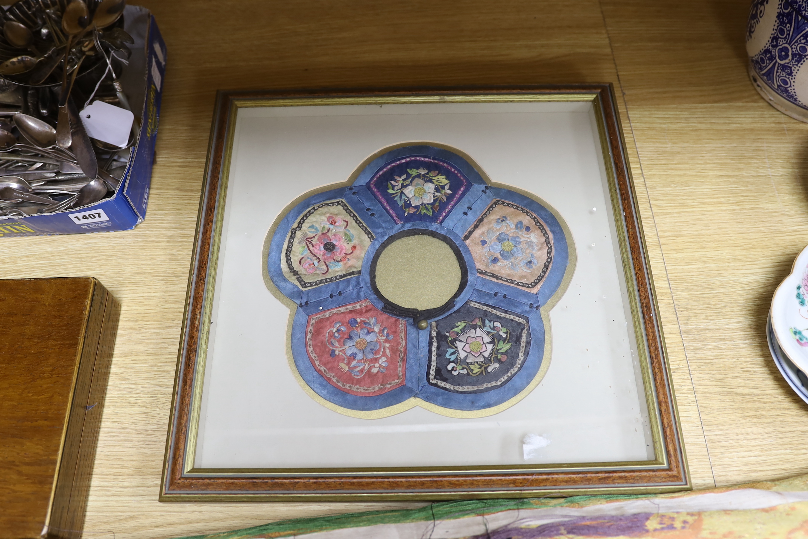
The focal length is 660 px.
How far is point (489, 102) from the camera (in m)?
0.742
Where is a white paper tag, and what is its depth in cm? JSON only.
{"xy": [107, 123], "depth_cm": 68.1}
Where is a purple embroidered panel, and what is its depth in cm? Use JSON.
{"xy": [418, 188], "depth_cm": 71.4}
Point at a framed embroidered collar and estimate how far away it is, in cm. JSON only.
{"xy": [419, 303], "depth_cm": 66.5}
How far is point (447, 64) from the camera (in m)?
0.795
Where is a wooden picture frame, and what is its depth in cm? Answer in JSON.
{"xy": [418, 476], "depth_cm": 59.7}
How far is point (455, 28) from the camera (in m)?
0.824
